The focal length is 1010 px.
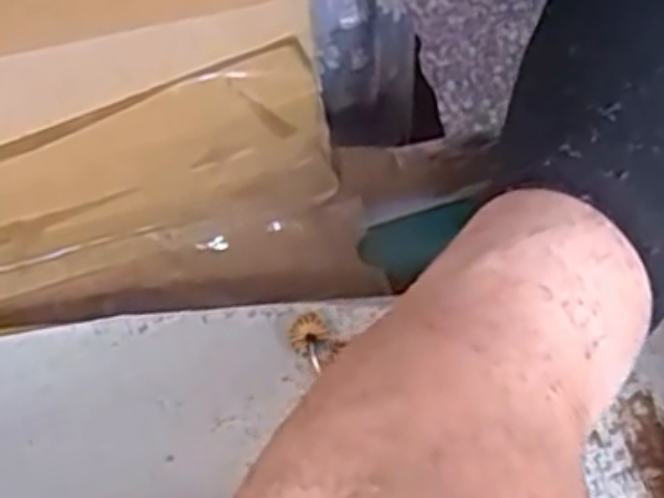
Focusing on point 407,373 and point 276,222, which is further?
point 276,222

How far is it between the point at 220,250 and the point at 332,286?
0.130ft

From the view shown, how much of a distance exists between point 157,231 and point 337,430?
173 millimetres

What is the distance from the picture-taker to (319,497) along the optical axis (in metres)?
0.175

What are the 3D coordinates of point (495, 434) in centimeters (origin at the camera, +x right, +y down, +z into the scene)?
(2.9, 3.2, 17.7)

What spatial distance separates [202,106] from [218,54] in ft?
0.066

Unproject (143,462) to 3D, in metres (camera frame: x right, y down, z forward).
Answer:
(-0.060, 0.068, 0.317)

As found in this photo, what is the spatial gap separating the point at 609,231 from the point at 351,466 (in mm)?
86

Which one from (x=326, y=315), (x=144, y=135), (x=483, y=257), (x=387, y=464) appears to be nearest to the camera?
(x=387, y=464)

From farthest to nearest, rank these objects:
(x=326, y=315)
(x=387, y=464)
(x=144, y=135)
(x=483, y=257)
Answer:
(x=326, y=315), (x=144, y=135), (x=483, y=257), (x=387, y=464)

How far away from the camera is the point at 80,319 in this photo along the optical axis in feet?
1.084

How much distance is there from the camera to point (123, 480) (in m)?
0.315

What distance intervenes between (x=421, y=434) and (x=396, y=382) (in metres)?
0.014

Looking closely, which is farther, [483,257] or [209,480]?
[209,480]

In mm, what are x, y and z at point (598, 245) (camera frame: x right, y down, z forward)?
(58, -1, 219)

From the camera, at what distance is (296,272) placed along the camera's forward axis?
34.0 cm

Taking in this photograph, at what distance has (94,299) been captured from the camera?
333mm

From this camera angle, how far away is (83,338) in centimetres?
32.6

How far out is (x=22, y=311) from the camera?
335mm

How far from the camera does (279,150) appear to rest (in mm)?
319

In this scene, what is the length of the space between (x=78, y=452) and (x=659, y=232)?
0.190 meters

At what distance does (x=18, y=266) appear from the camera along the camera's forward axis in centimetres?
32.8
